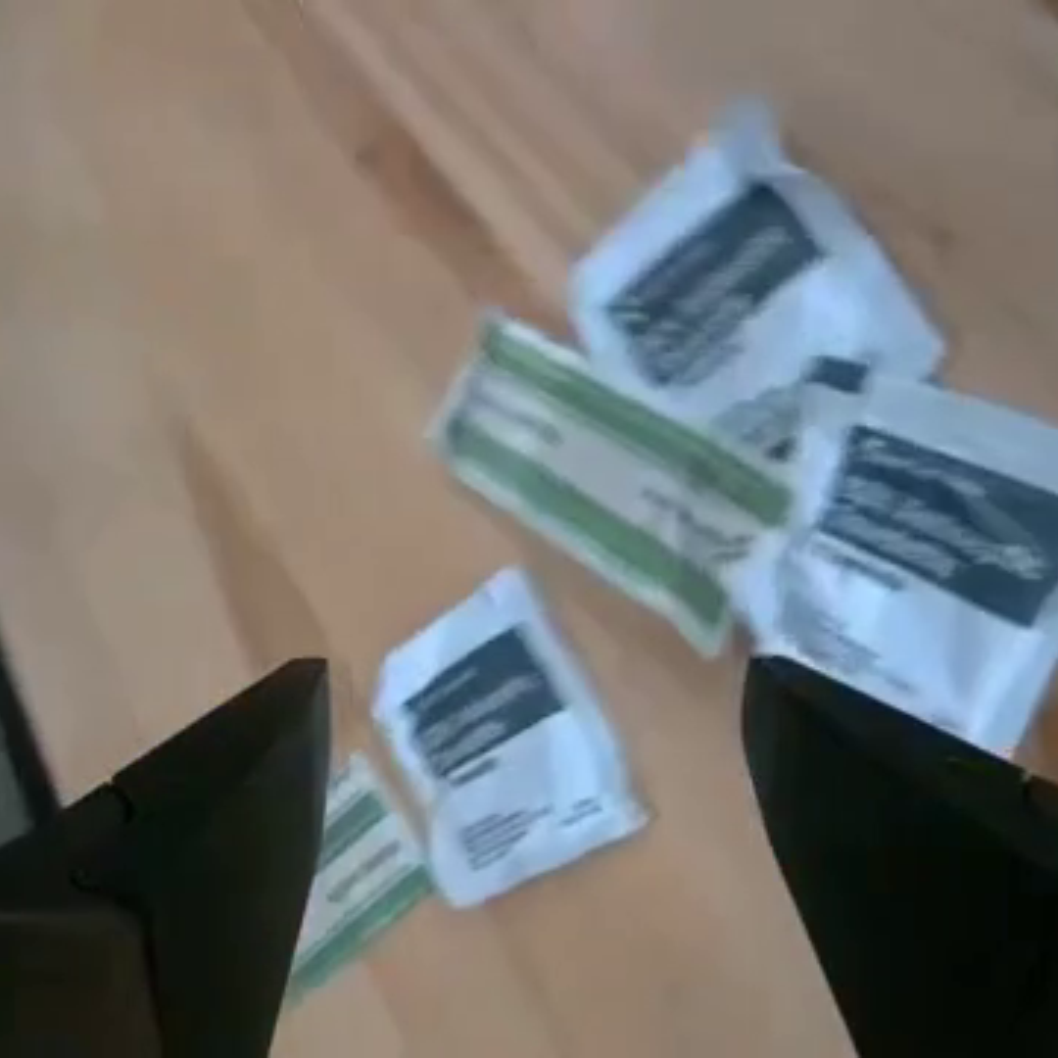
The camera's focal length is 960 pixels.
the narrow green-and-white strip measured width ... 3.2cm.
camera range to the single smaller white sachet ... 19.5cm.
